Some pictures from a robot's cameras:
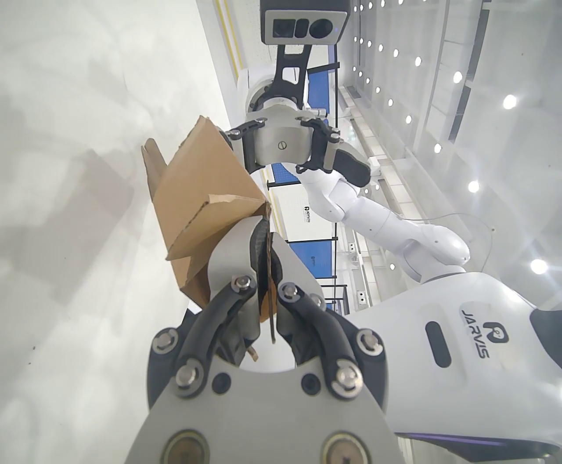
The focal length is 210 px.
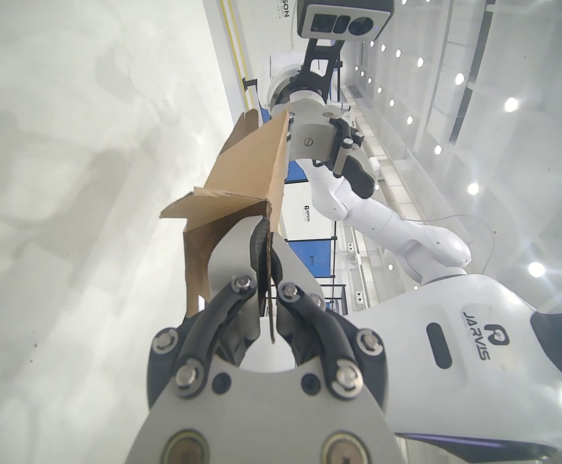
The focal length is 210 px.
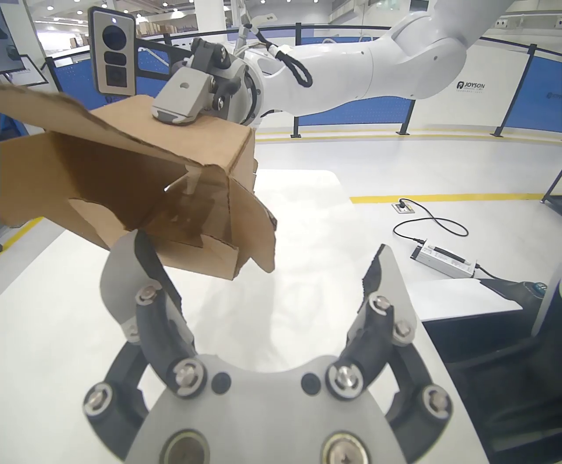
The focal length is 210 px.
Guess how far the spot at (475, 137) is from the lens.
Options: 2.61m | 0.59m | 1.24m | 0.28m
2.61m
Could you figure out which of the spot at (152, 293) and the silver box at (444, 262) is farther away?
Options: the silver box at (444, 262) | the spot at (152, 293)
the silver box at (444, 262)
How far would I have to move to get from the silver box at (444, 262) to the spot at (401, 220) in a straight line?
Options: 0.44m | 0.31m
0.44m
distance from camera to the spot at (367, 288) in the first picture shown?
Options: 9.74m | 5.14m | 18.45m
5.14m
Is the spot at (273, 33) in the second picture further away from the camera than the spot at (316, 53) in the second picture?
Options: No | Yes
Yes
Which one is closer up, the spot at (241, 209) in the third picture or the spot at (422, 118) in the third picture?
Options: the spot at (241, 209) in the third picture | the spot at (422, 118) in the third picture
the spot at (241, 209) in the third picture
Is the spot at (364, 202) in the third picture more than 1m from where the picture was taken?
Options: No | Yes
Yes
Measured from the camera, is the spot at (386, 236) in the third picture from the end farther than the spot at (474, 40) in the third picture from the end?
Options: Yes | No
No
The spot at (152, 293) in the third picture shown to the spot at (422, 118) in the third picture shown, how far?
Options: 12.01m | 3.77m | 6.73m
3.77m
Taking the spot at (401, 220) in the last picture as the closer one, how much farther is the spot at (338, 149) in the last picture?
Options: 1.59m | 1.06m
1.06m
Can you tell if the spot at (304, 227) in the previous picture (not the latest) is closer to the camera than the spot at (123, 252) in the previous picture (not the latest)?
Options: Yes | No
No
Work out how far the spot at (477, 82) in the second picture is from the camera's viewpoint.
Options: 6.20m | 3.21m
3.21m
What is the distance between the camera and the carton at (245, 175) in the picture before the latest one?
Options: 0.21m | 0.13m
0.13m
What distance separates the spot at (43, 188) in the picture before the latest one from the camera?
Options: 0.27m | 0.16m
0.16m
